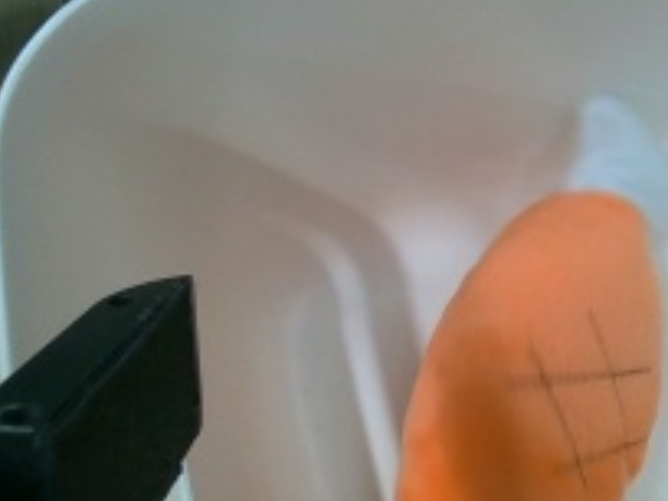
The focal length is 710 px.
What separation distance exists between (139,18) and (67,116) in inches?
0.92

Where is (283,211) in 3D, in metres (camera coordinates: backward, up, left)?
(-0.232, 0.013, 0.016)

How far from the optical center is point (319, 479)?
0.25 m

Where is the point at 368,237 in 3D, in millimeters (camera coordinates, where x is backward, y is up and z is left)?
(-264, 5, -13)

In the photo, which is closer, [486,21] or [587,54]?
[486,21]

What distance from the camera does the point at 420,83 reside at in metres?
0.20

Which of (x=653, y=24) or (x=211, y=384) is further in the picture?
(x=211, y=384)

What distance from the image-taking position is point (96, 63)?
0.462 feet

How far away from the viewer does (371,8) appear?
0.17 metres

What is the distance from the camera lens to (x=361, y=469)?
24.6cm

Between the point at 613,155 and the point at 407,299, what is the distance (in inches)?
3.53

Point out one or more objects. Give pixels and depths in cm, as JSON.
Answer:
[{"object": "bin", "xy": [257, 80], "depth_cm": 17.6}]

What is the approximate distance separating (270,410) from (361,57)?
132mm

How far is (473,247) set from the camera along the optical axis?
26.2 cm

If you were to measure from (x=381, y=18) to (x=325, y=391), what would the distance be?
0.14 metres

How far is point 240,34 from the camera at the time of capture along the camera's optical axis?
0.16 meters

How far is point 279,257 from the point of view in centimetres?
24.6
